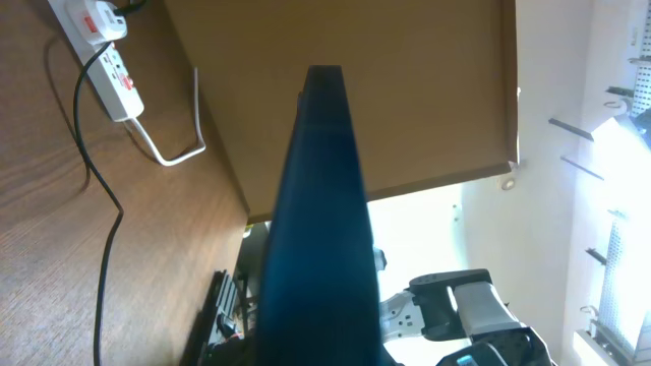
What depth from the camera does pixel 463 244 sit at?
9.958 feet

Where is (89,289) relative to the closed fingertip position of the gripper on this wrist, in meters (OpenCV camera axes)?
(-0.255, 0.080, 0.258)

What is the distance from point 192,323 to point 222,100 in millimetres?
553

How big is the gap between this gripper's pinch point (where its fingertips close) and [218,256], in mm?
664

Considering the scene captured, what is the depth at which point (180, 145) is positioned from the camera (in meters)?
0.659

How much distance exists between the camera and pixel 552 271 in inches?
123.91

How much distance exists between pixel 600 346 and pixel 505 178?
166.6cm

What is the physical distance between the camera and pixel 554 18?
231.2 cm

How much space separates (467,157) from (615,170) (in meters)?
2.040

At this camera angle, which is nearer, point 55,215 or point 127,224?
point 55,215

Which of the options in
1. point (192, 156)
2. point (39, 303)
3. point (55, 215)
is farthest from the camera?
point (192, 156)

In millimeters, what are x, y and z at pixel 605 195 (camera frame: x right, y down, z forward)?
(2118, 89, 2473)

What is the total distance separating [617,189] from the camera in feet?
7.360

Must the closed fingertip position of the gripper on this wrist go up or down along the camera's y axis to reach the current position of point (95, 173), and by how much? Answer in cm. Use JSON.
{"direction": "up", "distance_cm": 4.7}

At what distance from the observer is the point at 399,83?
837mm

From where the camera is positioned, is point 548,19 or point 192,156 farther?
point 548,19

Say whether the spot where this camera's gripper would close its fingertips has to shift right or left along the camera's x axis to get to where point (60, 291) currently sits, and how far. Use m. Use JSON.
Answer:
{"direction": "left", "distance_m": 0.260}

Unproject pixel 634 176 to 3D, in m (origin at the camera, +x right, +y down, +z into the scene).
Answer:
(1.957, -0.048, 2.075)

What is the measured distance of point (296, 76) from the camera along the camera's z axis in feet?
2.735

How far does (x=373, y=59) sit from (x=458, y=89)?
233 mm

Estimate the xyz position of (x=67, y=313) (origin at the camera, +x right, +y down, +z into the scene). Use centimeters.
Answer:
(-25.5, 12.8, 32.2)

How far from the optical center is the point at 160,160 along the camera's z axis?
558mm

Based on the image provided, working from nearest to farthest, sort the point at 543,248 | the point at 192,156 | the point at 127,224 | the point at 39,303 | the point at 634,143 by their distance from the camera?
the point at 39,303 → the point at 127,224 → the point at 192,156 → the point at 634,143 → the point at 543,248

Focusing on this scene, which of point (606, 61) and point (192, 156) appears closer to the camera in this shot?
point (192, 156)

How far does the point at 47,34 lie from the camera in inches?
15.33

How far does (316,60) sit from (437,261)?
271.9 cm

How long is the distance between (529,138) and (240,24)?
264.8cm
